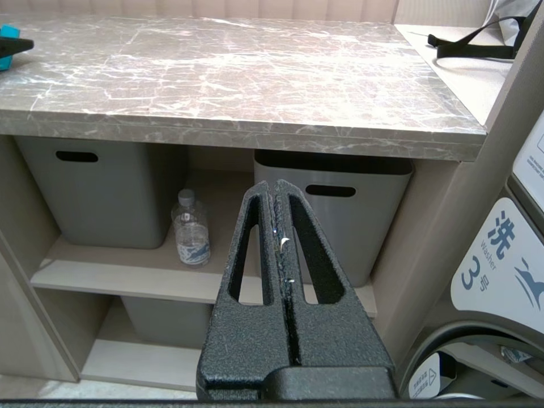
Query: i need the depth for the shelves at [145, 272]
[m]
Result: around 0.763 m
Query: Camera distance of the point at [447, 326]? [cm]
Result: around 45.3 cm
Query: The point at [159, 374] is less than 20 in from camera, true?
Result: nope
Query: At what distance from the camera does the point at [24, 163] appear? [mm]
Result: around 664 mm
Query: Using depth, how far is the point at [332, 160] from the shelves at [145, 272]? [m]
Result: around 0.469 m
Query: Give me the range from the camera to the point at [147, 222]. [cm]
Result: around 74.9 cm
